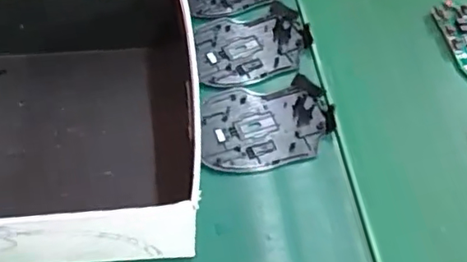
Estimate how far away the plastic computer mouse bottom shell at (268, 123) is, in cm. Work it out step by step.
Edge pixels: (201, 140), (333, 111)
Actual size: about 11.0 cm
Apparent size = sqrt((333 - 201)^2 + (140 - 111)^2) = 135 px
Focal length: about 550 px
Depth = focal length * actual size / apparent size = 550 * 11.0 / 135 = 44.8 cm
